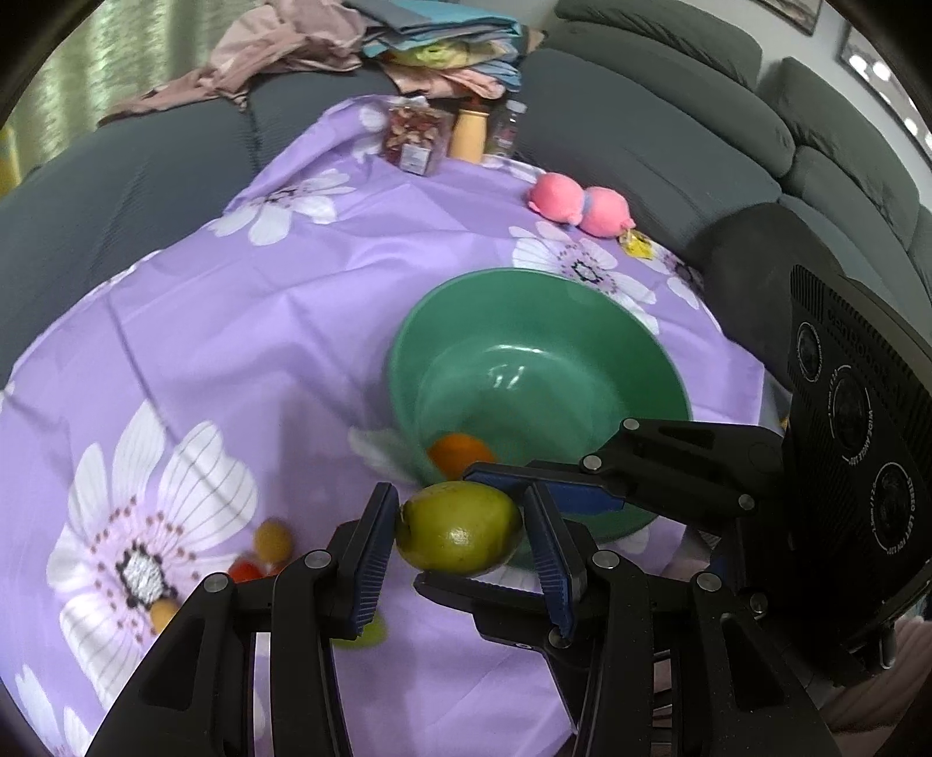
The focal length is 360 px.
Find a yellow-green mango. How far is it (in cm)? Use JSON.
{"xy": [459, 527], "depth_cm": 10.1}
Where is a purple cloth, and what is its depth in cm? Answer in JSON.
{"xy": [245, 326], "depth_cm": 26.6}
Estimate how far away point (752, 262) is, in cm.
43.3
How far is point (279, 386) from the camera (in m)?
0.23
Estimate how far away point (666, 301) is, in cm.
47.7
